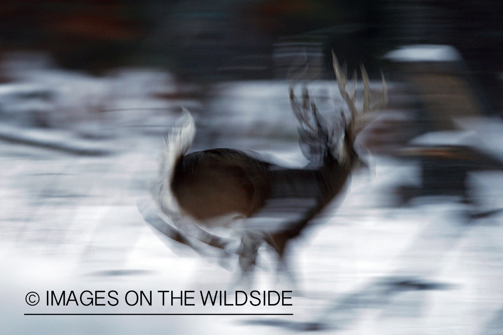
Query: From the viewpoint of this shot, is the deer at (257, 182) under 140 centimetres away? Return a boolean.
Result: false
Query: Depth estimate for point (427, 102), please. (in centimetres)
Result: Around 214.6 centimetres.
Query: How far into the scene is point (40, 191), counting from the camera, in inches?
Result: Point (40, 191) sits about 82.2 inches away.
